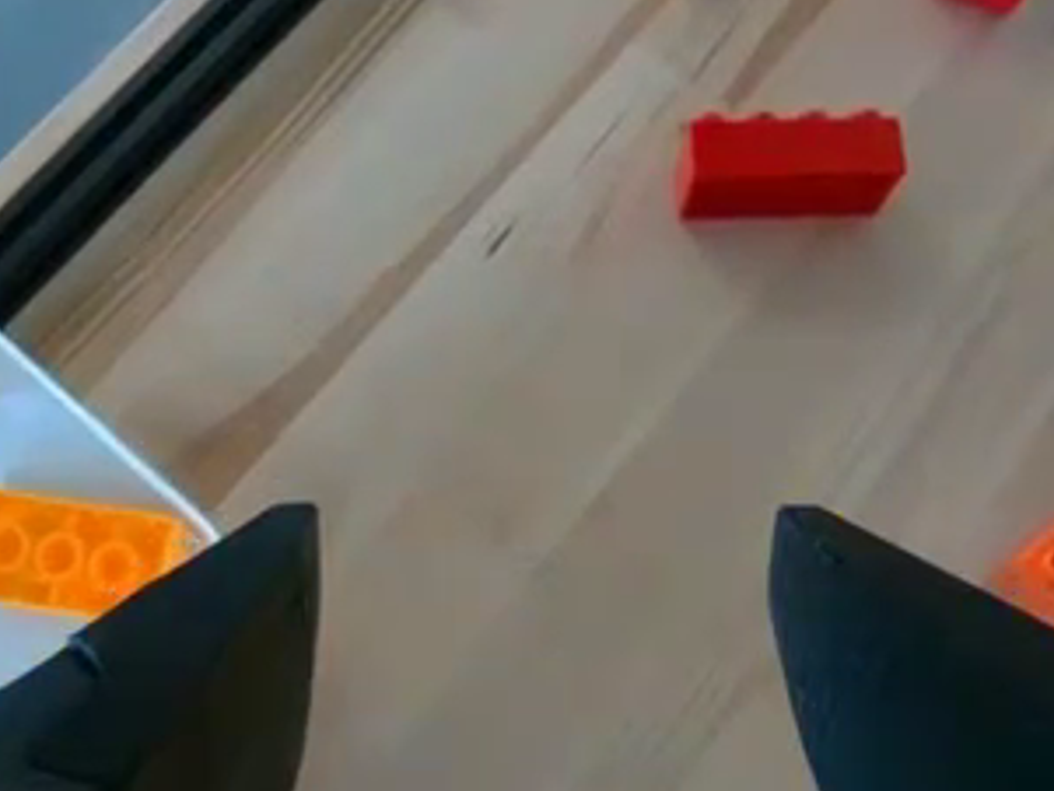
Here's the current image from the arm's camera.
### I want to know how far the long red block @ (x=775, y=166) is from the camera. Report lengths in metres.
Maybe 0.339 metres.

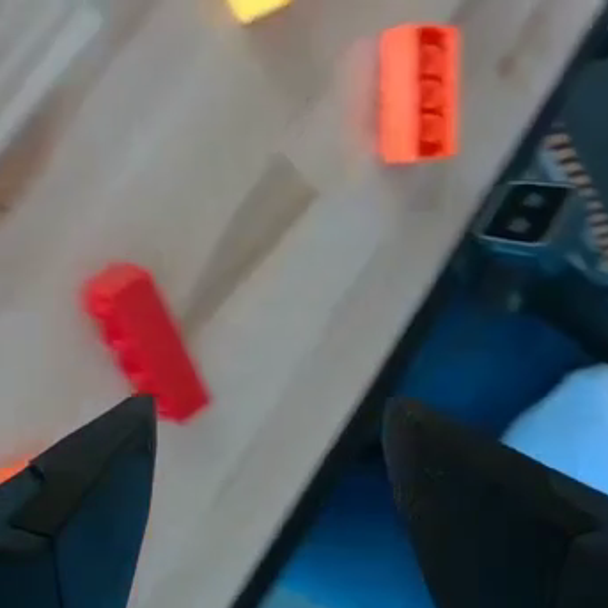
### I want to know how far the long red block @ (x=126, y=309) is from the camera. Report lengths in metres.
Maybe 0.224 metres.

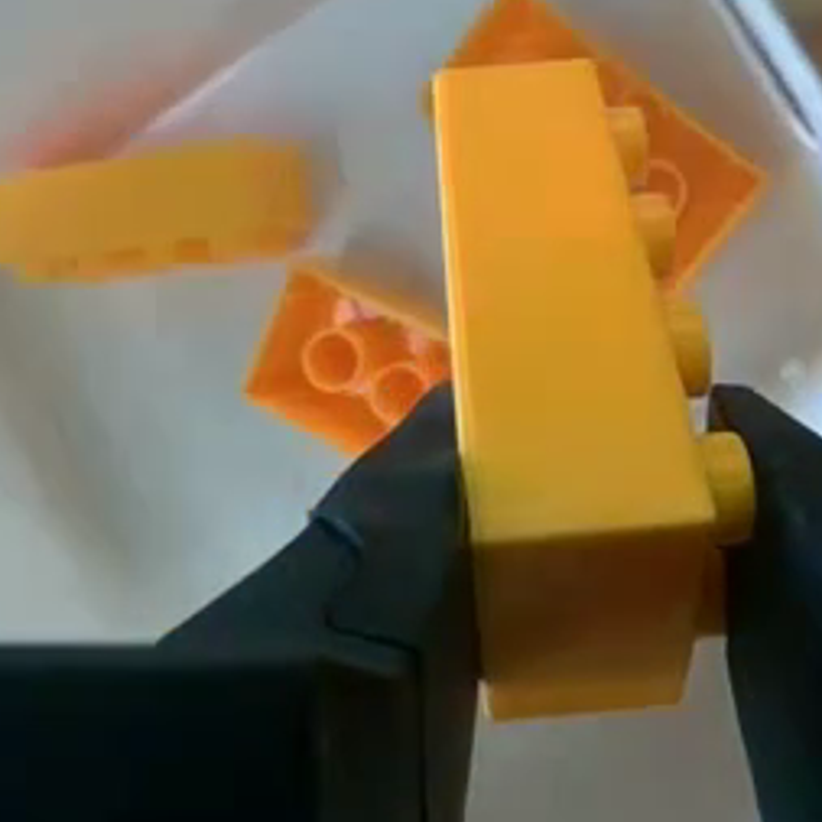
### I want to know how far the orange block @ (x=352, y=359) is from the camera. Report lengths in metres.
Maybe 0.222 metres.

